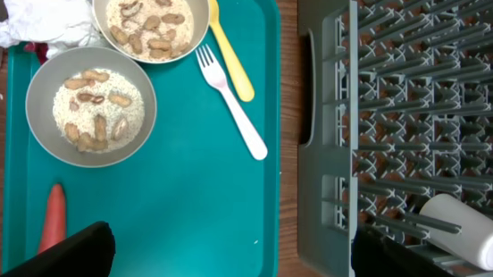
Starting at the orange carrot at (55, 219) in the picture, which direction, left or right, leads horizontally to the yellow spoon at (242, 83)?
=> Right.
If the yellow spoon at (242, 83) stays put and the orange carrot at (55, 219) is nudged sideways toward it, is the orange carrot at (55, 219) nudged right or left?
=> Right.
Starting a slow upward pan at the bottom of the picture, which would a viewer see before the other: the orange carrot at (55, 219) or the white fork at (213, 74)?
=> The orange carrot.
